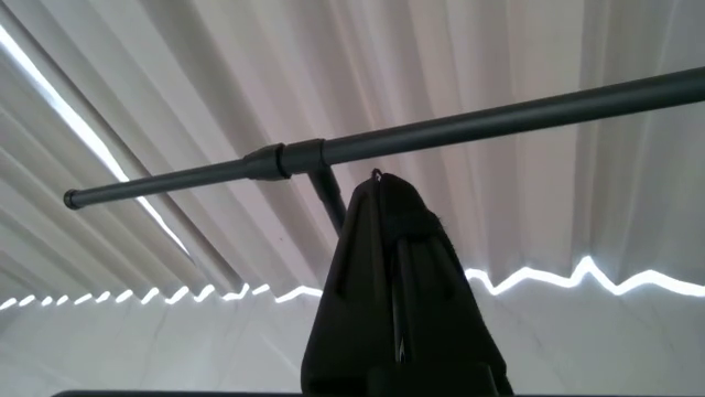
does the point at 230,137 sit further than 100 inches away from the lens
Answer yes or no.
no
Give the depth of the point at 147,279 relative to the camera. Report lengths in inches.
70.4 inches
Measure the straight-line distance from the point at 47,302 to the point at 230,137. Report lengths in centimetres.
198.7 centimetres
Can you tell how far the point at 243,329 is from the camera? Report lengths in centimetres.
159.3 centimetres
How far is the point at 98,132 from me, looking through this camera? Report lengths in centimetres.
114.6 centimetres
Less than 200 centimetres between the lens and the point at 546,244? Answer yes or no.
yes
